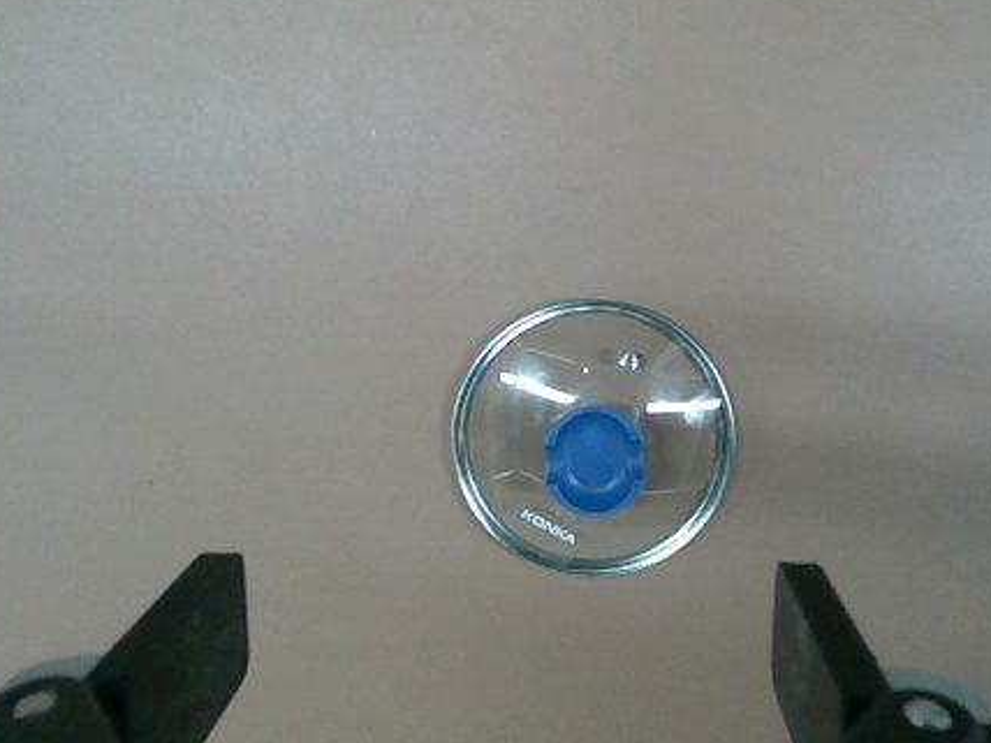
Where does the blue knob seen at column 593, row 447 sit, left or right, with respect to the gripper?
Right.
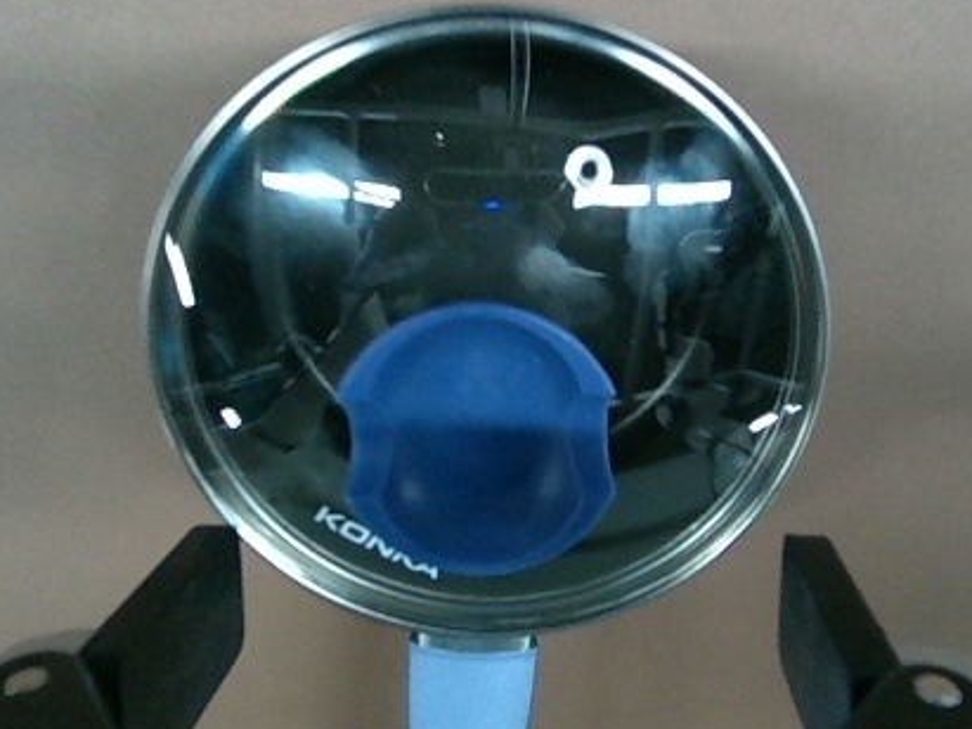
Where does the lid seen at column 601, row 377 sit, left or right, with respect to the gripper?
Right.
